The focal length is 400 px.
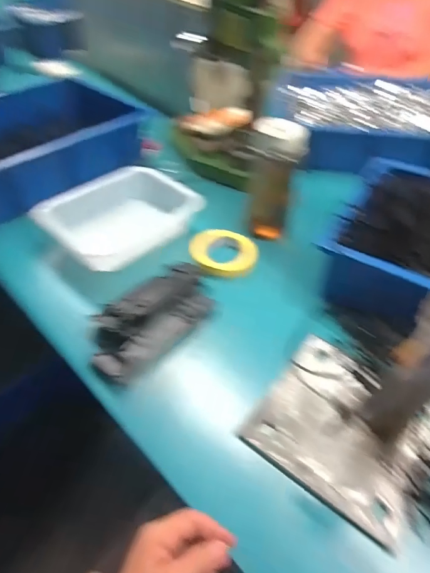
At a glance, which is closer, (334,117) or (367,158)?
(367,158)

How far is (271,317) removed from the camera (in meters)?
0.606

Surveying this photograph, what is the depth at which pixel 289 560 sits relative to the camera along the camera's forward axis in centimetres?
41.0

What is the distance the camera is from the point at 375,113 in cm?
91.9

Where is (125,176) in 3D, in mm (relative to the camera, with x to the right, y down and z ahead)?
(-166, -202, 742)

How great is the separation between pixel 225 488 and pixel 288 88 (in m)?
0.892

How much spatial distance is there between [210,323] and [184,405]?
0.126 m

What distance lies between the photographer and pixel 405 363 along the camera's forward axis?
343 mm

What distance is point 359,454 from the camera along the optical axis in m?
0.463

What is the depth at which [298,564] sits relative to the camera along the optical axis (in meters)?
0.408

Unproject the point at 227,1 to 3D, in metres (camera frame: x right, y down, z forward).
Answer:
(0.021, -0.497, 0.704)

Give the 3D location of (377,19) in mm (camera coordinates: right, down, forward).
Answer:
(519, -853, 1286)

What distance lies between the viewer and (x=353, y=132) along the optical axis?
695mm

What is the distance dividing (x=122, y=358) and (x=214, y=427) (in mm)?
150

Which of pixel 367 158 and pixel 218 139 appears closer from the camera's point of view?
pixel 367 158

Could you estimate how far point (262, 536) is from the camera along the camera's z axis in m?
0.422

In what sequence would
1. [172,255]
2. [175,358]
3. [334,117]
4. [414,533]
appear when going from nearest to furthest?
[414,533] → [175,358] → [172,255] → [334,117]

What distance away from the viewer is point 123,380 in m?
0.523

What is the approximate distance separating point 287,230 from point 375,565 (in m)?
0.520

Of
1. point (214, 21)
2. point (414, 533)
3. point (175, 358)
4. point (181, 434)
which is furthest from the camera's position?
point (214, 21)

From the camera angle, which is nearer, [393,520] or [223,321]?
[393,520]

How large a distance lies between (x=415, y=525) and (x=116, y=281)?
47.4 cm

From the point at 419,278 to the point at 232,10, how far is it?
550 mm
